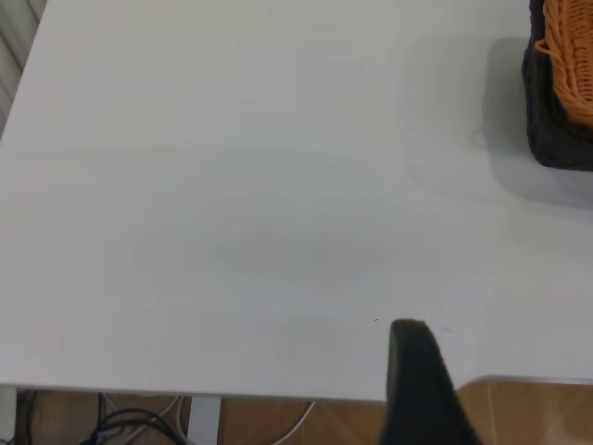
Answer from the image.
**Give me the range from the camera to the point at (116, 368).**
0.452 meters

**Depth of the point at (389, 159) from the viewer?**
0.547 meters

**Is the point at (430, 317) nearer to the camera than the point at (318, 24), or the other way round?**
the point at (430, 317)

